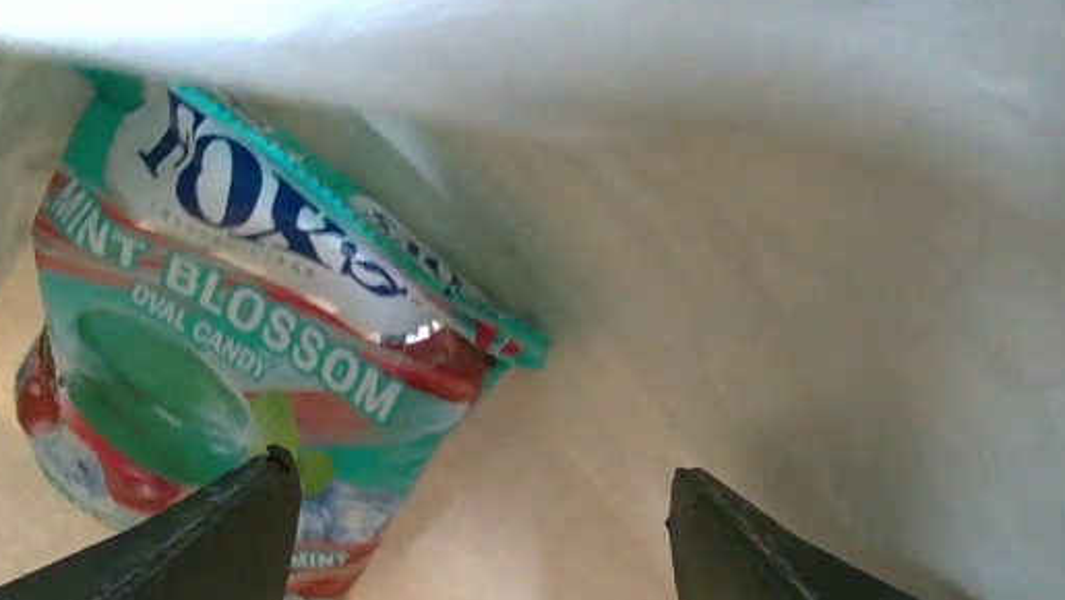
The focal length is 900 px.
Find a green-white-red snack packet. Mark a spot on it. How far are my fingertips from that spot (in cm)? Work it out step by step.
Where the fingertips would meet: at (479, 481), depth ≈ 14.9 cm
Green-white-red snack packet: at (240, 392), depth ≈ 20.4 cm
Forward = object depth - fingertip depth = 20.4 - 14.9 = 5.5 cm
Right of the fingertips ≈ -5.6 cm
Down from the fingertips ≈ -1.4 cm
Straight-line distance = √(forward² + right² + down²) = √(5.5² + (-5.6)² + (-1.4)²) = 8.0 cm
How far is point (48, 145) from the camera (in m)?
0.212
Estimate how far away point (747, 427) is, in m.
0.197
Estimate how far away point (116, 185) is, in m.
0.199
